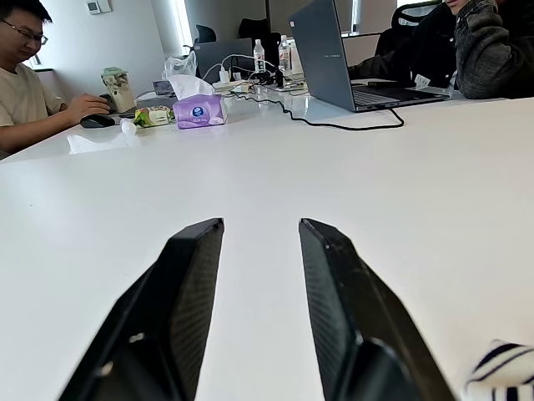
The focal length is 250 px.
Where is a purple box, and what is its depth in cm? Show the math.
Location: (198, 110)
Endpoints: (174, 113), (224, 108)
Apparent size = √((224 - 174)² + (113 - 108)²) = 50 px
True size ≈ 12.1 cm
Depth = focal length × true size / apparent size = 250 × 12.1 / 50 = 60.5 cm
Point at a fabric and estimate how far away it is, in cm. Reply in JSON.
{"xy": [503, 376], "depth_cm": 11.3}
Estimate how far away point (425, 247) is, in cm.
20.4
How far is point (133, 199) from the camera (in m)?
0.331
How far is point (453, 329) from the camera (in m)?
0.144
